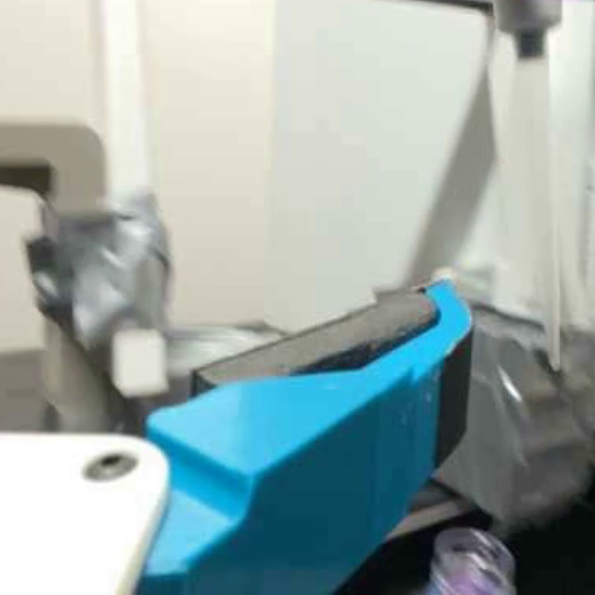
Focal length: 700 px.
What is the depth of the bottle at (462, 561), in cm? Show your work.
Real span ≈ 3.8 cm
Opposite edges: (433, 561), (512, 561)
Span in the image = 512 − 433 = 79 px
Distance = focal length × real span ÷ span in the image = 700 × 3.8 ÷ 79 = 33.7 cm
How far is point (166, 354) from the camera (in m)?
0.352
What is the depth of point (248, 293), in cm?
108.2
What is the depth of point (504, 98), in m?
0.497
